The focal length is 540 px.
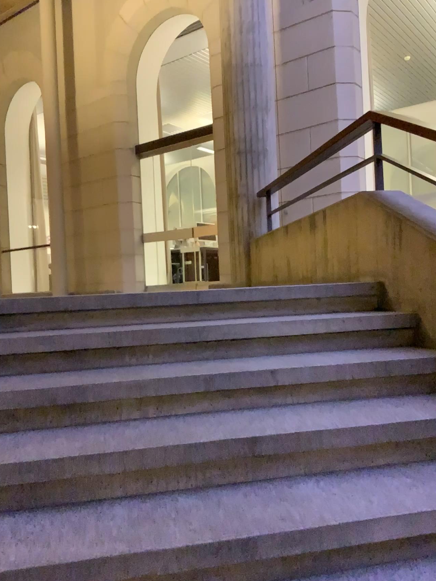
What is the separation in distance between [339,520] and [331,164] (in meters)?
2.80

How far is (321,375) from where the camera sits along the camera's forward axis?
6.91 feet

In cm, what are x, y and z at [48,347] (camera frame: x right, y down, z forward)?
(-71, 24, 231)

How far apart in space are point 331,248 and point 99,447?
7.38 ft

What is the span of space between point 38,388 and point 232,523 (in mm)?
913

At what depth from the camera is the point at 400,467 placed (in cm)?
178

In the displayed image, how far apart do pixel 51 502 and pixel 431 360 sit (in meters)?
1.53

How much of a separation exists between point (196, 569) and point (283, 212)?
3499mm

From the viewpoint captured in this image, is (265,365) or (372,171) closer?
(265,365)

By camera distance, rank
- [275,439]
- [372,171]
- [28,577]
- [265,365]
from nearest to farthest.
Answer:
[28,577], [275,439], [265,365], [372,171]

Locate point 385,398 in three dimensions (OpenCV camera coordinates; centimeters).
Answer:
(65, 42, 210)

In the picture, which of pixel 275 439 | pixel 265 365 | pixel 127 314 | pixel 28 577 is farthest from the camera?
pixel 127 314

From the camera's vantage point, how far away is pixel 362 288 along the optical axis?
2825mm

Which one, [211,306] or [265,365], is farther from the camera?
[211,306]

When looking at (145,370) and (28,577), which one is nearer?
(28,577)

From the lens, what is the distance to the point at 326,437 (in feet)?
5.87

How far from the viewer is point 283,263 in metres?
4.40

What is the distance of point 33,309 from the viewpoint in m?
2.55

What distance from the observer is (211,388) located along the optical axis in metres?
2.05

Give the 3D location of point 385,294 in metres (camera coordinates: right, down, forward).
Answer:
(0.87, 0.02, 2.81)

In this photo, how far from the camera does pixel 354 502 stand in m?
1.51

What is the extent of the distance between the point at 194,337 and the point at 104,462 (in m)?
0.83

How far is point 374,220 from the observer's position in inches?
113
